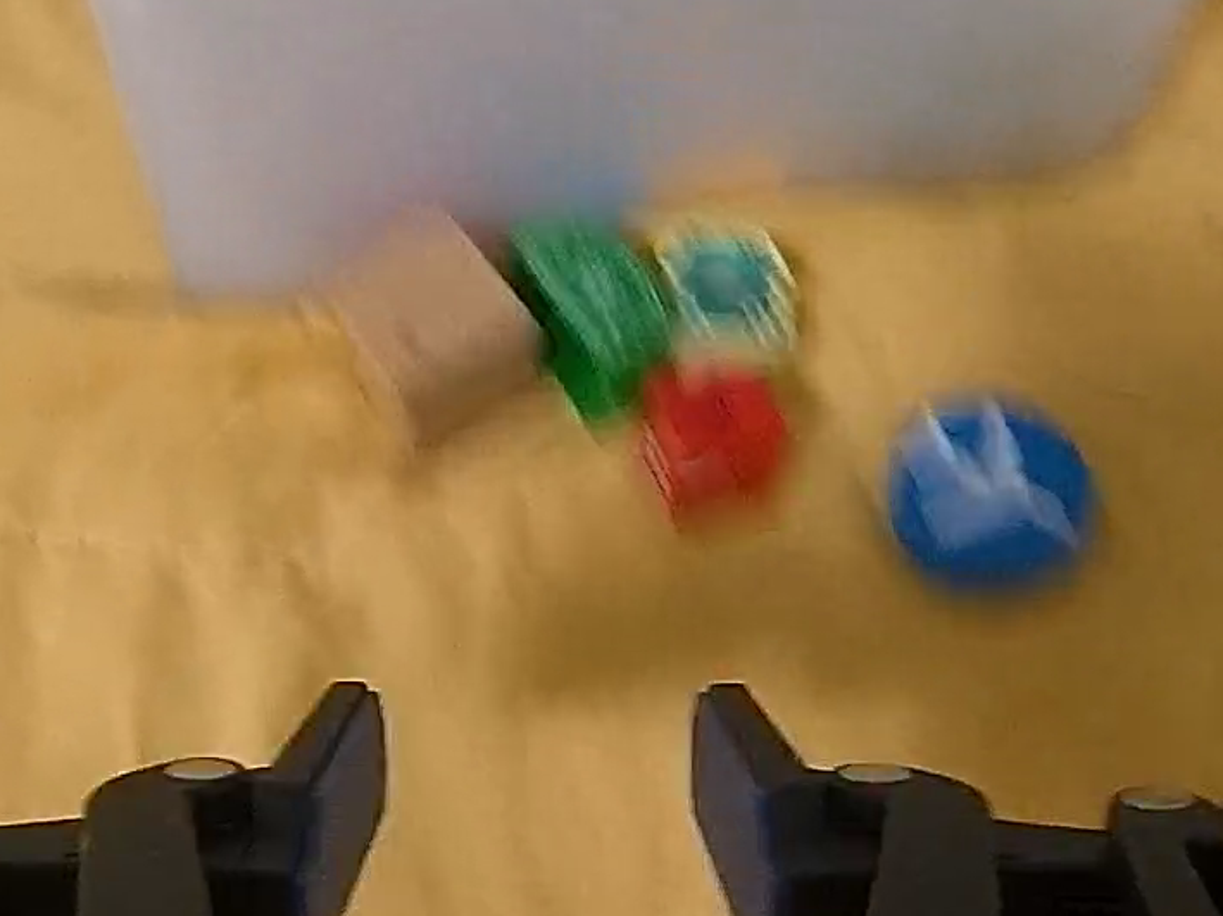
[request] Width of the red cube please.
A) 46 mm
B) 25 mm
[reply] B)
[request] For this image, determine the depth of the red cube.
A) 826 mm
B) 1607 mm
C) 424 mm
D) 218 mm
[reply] D)
